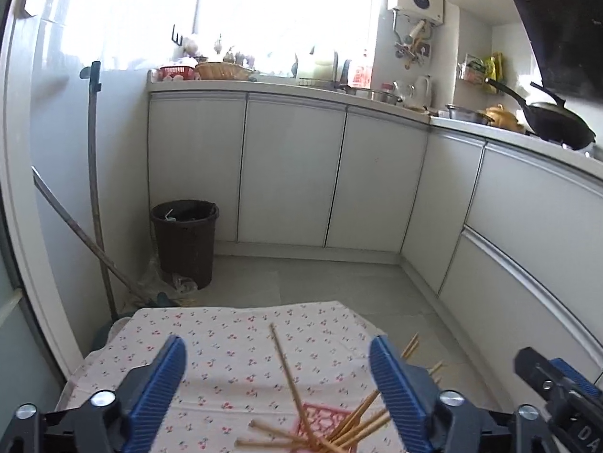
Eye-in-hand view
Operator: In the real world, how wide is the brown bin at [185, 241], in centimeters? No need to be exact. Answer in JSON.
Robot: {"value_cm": 22}
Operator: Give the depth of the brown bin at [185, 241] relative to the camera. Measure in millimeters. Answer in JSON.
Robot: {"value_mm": 987}
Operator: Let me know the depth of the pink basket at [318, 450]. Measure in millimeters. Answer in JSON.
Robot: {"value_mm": 283}
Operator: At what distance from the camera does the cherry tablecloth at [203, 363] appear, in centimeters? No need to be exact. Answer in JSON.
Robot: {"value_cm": 48}
